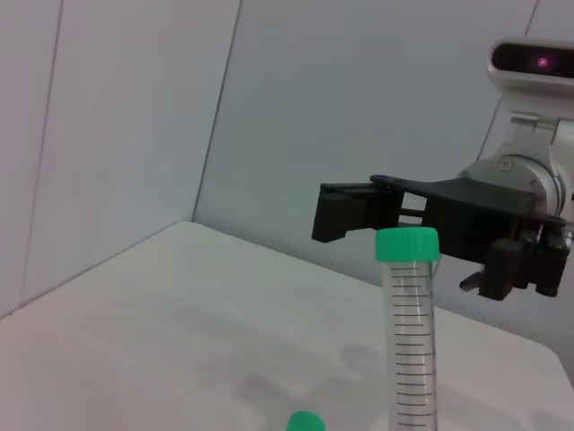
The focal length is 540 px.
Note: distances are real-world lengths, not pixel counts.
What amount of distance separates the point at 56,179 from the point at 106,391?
205 mm

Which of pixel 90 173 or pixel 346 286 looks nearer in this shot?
pixel 90 173

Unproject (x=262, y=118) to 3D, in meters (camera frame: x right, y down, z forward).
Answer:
(-0.029, -0.154, 0.851)

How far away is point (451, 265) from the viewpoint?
839 mm

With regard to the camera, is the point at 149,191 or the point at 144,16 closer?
the point at 144,16

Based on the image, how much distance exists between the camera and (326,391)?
54.6 centimetres

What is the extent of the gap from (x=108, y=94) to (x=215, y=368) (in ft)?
0.972

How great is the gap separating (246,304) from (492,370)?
31.7 centimetres

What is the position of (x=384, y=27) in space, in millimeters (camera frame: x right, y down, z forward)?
(146, -270, 779)

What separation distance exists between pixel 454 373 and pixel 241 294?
272 mm

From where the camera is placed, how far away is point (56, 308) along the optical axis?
0.551 meters

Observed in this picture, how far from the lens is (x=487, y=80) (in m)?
0.762

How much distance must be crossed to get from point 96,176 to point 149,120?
111mm

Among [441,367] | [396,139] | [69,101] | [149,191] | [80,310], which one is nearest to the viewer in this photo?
[69,101]

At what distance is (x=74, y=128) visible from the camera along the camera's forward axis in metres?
0.527

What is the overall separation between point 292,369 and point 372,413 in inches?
3.52

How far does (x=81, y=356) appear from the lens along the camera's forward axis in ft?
1.614

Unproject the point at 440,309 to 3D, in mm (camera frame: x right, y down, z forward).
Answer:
(242, 138, 832)

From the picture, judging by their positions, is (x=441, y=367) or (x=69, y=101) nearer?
(x=69, y=101)

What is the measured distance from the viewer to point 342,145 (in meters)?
0.828

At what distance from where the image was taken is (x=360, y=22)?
786 millimetres

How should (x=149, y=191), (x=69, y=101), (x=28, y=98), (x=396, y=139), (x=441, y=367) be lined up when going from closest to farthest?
1. (x=28, y=98)
2. (x=69, y=101)
3. (x=441, y=367)
4. (x=149, y=191)
5. (x=396, y=139)

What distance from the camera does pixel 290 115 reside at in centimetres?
83.9
